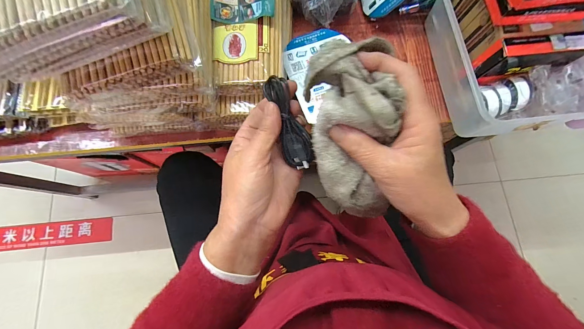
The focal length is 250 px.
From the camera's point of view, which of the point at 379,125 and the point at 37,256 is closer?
the point at 379,125

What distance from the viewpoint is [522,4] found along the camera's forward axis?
328 millimetres

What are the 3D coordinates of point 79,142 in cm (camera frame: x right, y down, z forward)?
(-36.8, -3.8, 43.9)

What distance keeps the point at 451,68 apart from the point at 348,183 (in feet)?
1.145

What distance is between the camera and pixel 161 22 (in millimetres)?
258

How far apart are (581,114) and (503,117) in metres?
0.089

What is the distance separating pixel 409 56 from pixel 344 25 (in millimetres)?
141

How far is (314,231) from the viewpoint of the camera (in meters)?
0.518

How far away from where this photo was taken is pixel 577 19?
14.56 inches

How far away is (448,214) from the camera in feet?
0.653

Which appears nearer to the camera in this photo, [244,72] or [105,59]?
[105,59]

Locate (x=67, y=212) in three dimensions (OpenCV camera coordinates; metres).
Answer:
(-0.770, 0.165, 0.869)

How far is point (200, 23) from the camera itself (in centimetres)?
34.7

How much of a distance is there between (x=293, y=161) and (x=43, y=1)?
0.233 metres

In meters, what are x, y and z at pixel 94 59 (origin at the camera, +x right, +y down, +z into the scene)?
(-0.214, -0.114, 0.275)

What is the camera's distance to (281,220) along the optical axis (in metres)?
0.231

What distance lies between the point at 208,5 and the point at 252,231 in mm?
345

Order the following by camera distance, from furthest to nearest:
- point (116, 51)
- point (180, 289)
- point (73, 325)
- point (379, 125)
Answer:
point (73, 325) > point (116, 51) > point (180, 289) > point (379, 125)

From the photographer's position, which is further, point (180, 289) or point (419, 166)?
point (180, 289)

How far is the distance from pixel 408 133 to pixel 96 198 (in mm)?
1040

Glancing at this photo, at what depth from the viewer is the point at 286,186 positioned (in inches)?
9.47

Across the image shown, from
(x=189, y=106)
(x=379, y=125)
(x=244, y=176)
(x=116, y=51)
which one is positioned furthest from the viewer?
(x=189, y=106)

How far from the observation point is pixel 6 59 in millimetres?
211
